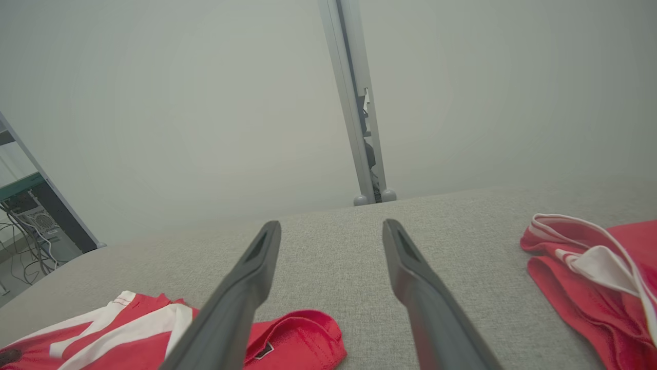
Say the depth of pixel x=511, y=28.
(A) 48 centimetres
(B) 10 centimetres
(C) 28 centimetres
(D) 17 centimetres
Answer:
A
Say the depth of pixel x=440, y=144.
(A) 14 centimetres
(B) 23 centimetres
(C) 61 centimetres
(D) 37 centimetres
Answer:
C
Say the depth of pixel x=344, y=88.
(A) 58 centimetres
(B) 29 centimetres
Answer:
A
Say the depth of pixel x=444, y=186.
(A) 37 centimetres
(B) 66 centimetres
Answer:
B
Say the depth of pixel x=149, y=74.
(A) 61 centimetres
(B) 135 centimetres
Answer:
A
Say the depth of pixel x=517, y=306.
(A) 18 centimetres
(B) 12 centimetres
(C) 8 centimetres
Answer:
A
